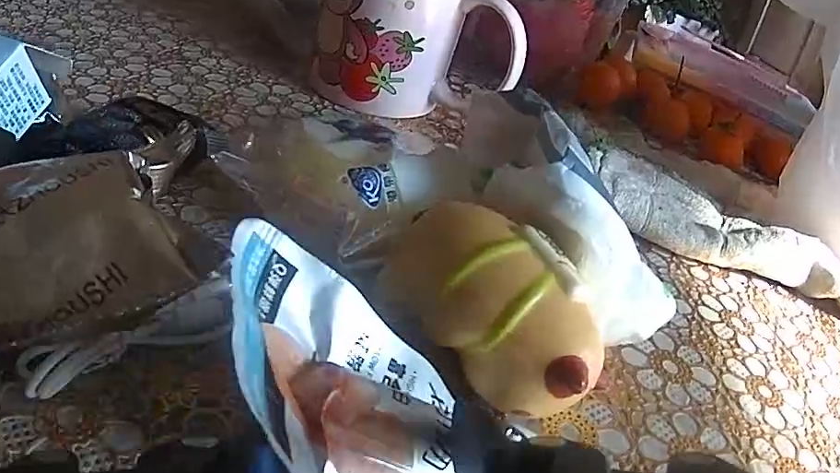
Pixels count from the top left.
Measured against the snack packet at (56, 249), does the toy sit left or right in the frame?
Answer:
right
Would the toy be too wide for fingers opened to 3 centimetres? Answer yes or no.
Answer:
Yes
